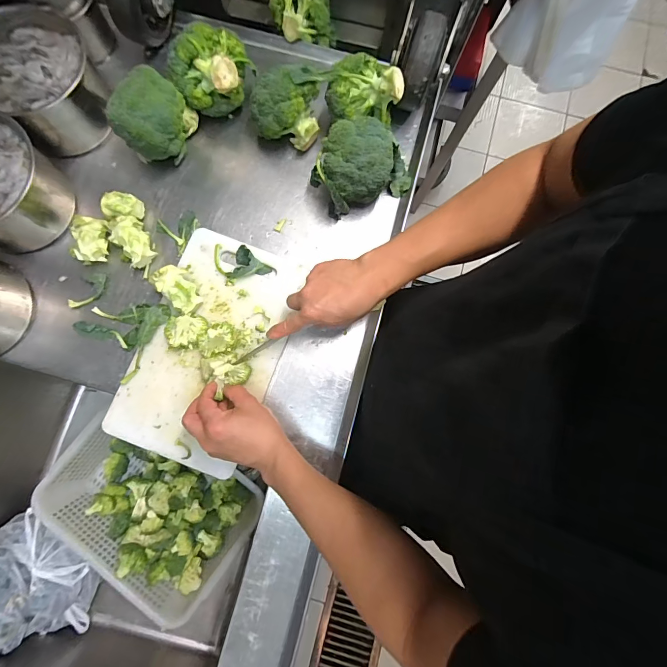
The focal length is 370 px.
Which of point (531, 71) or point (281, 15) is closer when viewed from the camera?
point (281, 15)

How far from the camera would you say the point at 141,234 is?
532mm

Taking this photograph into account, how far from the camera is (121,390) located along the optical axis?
1.704 feet

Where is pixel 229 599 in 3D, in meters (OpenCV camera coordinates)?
(-0.232, 0.585, 0.838)

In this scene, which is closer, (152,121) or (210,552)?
(152,121)

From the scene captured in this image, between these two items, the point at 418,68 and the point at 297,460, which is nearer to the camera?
the point at 297,460

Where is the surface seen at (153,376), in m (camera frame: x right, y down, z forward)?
(-0.260, 0.061, 0.525)

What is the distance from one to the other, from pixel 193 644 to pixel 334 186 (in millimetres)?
964

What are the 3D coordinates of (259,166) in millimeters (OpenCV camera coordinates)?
(-123, -279, 592)

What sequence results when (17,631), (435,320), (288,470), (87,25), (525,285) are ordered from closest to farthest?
(525,285) < (435,320) < (288,470) < (87,25) < (17,631)

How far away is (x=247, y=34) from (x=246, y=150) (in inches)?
8.50

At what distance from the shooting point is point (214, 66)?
50.1 centimetres

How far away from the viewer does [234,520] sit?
2.655ft

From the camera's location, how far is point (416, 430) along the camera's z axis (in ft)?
1.037

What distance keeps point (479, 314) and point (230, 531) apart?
2.456 feet

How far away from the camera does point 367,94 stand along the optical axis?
52.4cm

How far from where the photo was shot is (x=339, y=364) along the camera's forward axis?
55.8 cm

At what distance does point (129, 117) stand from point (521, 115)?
1.851 m

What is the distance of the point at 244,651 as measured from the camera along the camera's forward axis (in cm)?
49.8

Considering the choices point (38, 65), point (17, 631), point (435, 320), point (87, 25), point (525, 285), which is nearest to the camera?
point (525, 285)

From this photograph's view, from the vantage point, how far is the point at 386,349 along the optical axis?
43.1 centimetres

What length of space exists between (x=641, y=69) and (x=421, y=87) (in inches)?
81.09

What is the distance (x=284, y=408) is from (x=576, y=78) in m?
0.833
